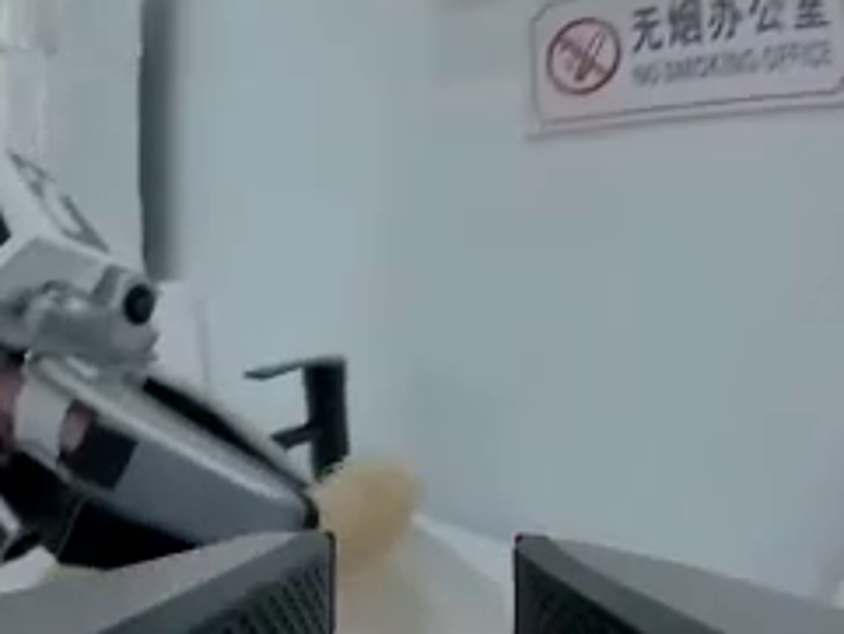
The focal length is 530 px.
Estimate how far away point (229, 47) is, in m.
0.702
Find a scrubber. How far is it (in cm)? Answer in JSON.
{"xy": [369, 499], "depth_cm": 16.6}
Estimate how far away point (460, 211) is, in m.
0.488
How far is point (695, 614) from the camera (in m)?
0.070
